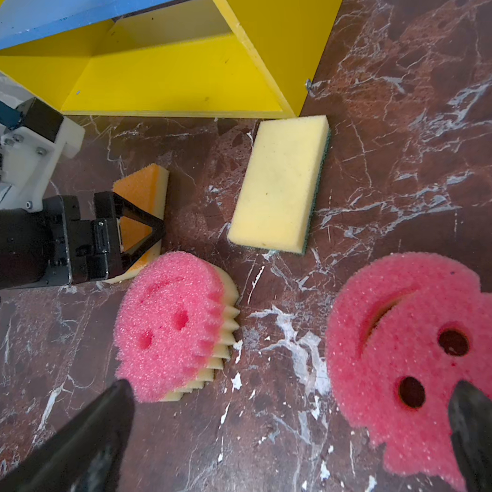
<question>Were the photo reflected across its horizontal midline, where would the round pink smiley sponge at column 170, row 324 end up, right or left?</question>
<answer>left</answer>
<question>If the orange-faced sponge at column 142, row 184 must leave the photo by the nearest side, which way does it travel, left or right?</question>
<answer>left</answer>
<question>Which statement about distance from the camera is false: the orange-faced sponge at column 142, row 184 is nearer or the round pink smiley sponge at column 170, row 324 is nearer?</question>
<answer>the orange-faced sponge is nearer</answer>
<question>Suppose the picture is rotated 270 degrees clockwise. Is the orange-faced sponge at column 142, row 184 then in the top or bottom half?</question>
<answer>bottom</answer>
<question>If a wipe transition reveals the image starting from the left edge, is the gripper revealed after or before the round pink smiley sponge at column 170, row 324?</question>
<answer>after</answer>
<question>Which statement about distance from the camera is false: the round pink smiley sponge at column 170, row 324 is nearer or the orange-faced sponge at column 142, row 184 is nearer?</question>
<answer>the orange-faced sponge is nearer</answer>
